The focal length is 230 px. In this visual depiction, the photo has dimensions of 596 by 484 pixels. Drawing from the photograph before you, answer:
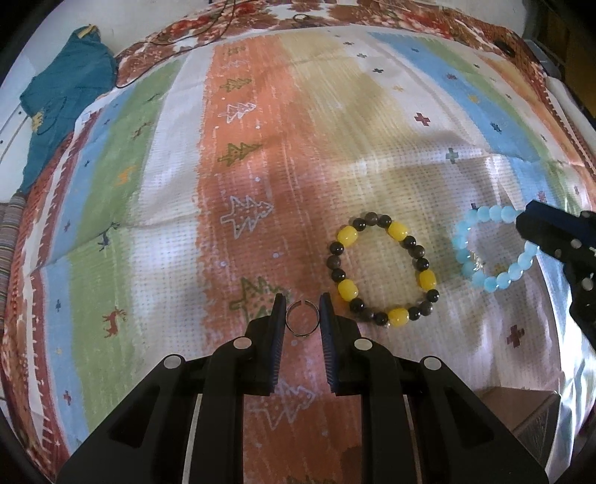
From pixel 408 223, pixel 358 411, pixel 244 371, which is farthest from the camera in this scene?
pixel 408 223

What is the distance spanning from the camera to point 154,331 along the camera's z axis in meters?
0.14

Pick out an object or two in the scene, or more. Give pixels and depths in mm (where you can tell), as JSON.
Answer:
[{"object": "patterned cloth", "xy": [261, 168], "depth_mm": 180}, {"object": "light blue bead bracelet", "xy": [466, 257]}, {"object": "thin metal ring", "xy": [304, 334]}, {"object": "dark cord", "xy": [189, 37]}, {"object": "crumpled teal garment", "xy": [63, 97]}]

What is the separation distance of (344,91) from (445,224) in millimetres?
180

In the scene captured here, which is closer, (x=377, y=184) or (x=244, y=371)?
(x=244, y=371)

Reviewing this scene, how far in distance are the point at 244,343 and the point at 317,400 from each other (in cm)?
8.1

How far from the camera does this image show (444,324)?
0.425ft

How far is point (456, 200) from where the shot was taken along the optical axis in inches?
6.22

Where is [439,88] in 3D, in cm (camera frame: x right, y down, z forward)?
(19.0, -21.6, 21.6)

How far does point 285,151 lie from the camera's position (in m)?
0.18

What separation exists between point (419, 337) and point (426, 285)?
0.04m

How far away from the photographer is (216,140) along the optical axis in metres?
0.20

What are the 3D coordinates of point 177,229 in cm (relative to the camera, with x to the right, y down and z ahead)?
(-10.0, -1.3, 16.4)

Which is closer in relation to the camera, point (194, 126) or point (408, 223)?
point (408, 223)

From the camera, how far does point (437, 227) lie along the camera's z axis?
0.15 metres

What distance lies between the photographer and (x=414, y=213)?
0.519 feet

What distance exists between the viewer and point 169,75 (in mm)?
271

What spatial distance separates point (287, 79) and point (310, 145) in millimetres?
127
